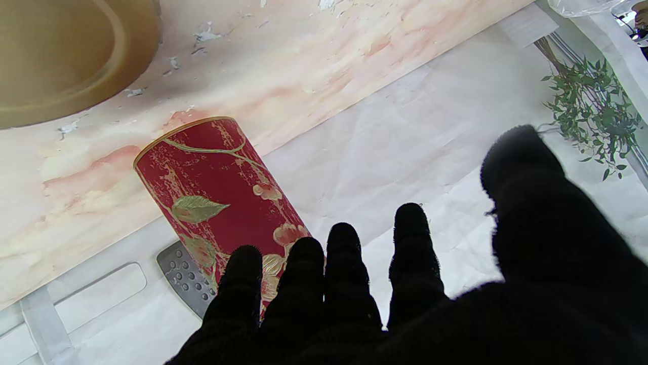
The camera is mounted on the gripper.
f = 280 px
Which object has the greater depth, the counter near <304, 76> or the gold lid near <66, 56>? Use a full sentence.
From the camera's viewpoint, the farther of the counter near <304, 76> and the gold lid near <66, 56> is the counter.
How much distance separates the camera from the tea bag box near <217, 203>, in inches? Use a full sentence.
Relative to the camera, the tea bag box near <217, 203> sits at a depth of 9.0 in.
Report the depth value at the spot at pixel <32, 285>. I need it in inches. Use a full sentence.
Looking through the camera, the spot at pixel <32, 285> is about 13.8 in away.
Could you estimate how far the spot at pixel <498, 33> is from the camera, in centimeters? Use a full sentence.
The depth of the spot at pixel <498, 33> is 65.7 cm.
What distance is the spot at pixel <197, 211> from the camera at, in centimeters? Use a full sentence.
The distance between the lens and the spot at pixel <197, 211> is 22.5 cm.
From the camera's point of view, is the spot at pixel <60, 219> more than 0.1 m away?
yes
